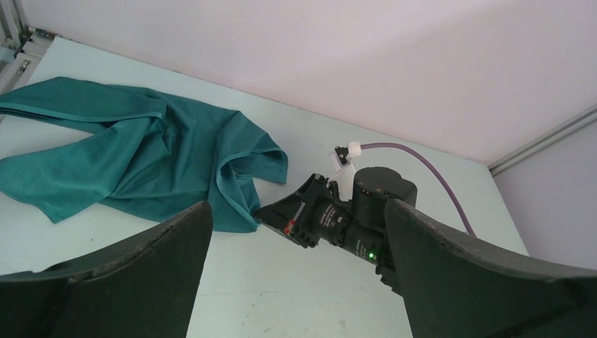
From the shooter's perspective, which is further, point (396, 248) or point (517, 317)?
point (396, 248)

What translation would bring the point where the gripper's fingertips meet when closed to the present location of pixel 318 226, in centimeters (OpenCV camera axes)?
(2.6, 5.8, 25.8)

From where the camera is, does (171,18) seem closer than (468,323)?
No

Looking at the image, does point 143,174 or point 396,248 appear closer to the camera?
point 396,248

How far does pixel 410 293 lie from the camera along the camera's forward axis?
0.114m

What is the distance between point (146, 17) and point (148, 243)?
53.6 centimetres

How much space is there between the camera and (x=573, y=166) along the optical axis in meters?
0.776

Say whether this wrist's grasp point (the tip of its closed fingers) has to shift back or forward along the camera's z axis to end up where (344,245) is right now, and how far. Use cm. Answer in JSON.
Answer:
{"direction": "forward", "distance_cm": 23.9}

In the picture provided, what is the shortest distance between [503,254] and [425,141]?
2.607ft

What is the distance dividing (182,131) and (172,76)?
0.478ft

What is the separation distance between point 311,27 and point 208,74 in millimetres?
223

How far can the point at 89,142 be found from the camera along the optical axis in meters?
0.406

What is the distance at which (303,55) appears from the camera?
1.889 ft

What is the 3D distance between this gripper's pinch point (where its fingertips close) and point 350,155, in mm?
312

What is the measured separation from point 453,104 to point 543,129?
1.045ft

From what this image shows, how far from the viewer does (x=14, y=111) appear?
0.412 m

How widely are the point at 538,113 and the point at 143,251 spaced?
94.4cm

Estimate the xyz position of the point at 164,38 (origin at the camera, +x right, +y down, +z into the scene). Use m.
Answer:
(-0.239, -0.233, 0.529)

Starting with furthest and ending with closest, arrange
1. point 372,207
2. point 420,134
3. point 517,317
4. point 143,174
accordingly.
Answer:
point 420,134 → point 143,174 → point 372,207 → point 517,317

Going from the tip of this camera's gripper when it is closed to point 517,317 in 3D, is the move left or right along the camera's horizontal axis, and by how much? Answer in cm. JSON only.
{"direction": "right", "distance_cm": 4.4}

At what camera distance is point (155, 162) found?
447 mm

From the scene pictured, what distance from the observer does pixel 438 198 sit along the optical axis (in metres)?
0.740

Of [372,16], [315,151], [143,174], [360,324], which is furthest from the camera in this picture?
[315,151]

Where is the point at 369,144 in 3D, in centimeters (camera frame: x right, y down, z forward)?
(16.5, -6.1, 72.3)

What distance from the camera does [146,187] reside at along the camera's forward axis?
0.428m

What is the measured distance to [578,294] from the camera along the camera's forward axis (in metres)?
0.047

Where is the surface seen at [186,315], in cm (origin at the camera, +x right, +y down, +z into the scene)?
(-4.4, 5.6, 11.6)
